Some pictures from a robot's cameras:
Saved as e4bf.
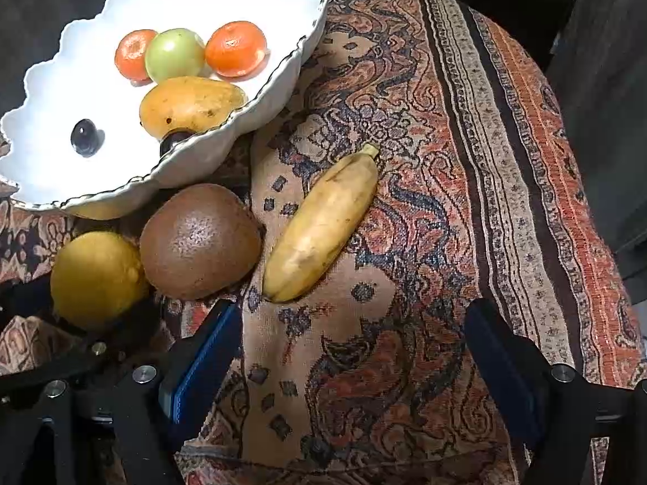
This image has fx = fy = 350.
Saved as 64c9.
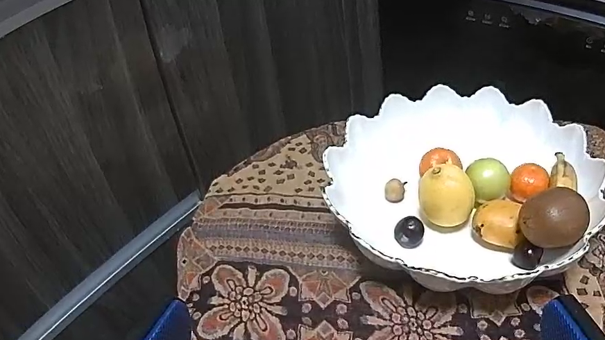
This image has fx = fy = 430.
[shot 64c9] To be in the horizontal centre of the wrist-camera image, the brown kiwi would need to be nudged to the left.
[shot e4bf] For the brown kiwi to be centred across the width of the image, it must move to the right.
